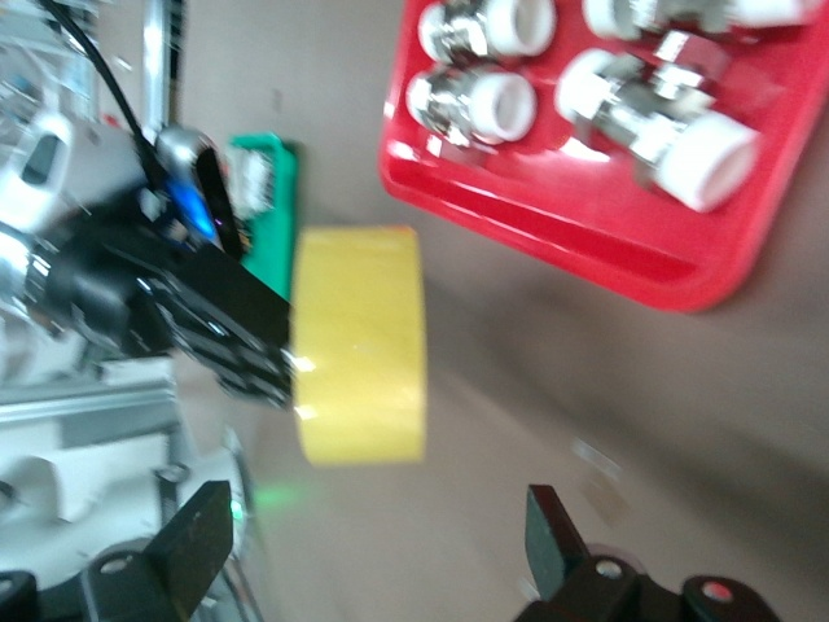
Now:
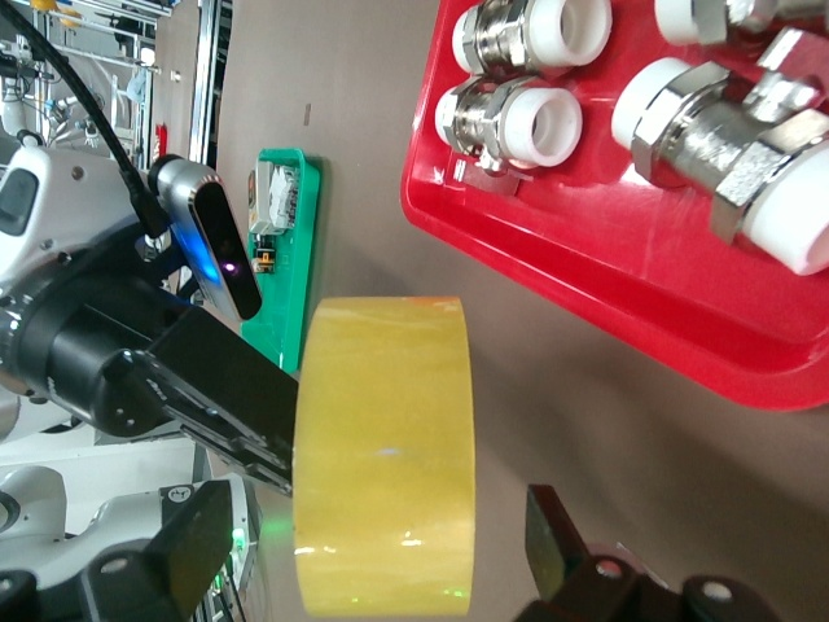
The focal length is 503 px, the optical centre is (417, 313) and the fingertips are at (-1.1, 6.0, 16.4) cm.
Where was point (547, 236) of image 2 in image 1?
[510, 198]
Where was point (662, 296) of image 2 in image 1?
[604, 239]
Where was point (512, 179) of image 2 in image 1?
[478, 152]
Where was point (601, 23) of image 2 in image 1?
[546, 20]
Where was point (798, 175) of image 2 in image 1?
[690, 138]
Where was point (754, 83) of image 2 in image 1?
[658, 70]
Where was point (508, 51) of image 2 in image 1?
[469, 43]
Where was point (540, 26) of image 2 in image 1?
[497, 22]
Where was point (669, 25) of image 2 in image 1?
[598, 23]
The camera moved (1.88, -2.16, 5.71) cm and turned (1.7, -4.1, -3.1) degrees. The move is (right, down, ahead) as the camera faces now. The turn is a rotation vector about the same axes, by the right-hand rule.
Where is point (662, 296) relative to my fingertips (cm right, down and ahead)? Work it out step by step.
Match in image 1: (604, 239)
Lens distortion: small
With the camera's turn undone = (604, 239) rotated by (-1.7, 4.1, 3.1) degrees = (649, 264)
Shift in y = 264 − 296 = -32 px
Pixels from centre = 264 − 313 = -49 px
Depth = (focal length × move down − pixels from centre × move ahead) ÷ shift = (503 × (-2.16) − (-49) × 5.71) ÷ (-32) = (-1086.48 − (-279.79)) ÷ (-32) = -806.69 ÷ (-32) = 25.2 cm
Right of the camera = (x − centre x) × depth ÷ focal length = (662 − 417) × 25.2 ÷ 503 = 12.3 cm
Down from the camera = (y − centre y) × depth ÷ focal length = (296 − 313) × 25.2 ÷ 503 = -0.9 cm
From the fingertips = (right, down, depth) − fingertips = (12.3, -0.9, 25.2) − (-1.1, 6.0, 16.4) = (13.4, -6.9, 8.8) cm
Between the fingers? no
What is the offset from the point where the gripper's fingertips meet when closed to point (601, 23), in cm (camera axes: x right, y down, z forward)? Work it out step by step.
Match in image 1: (546, 20)
Lens distortion: small, but there's too little parallax to triangulate reliably
Estimated depth ≈ 26.8 cm
Right of the camera ≈ 9.9 cm
Down from the camera ≈ -15.6 cm
From the fingertips = (right, down, depth) − fingertips = (9.9, -15.6, 26.8) − (-1.1, 6.0, 16.4) = (11.0, -21.6, 10.4) cm
Between the fingers? no
